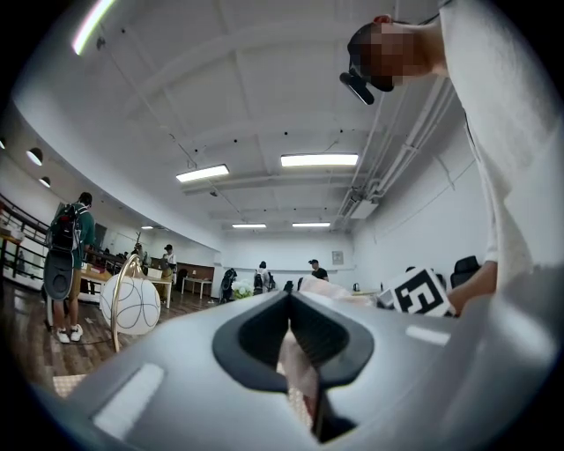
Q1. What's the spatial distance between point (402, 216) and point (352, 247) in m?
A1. Approx. 2.9 metres.

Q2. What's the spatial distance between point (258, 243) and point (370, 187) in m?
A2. Approx. 4.3 metres.

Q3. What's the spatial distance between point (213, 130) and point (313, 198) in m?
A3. Approx. 3.1 metres.

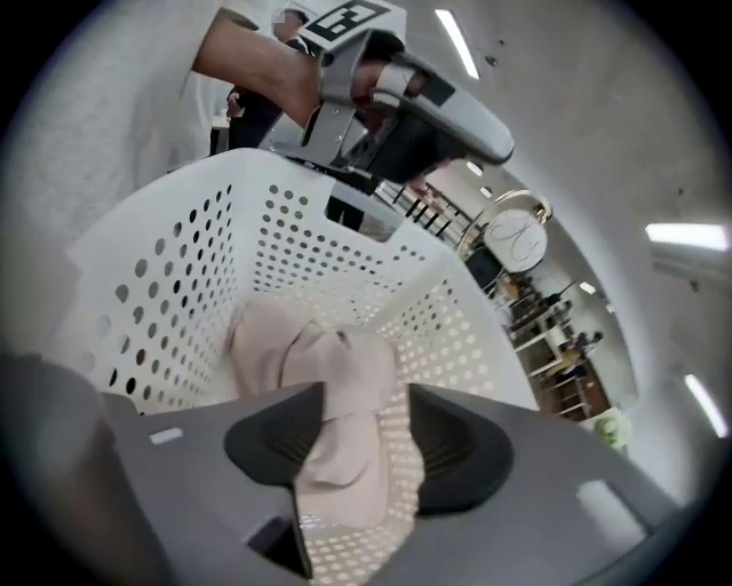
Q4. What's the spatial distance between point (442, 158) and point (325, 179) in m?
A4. Approx. 0.1 metres.

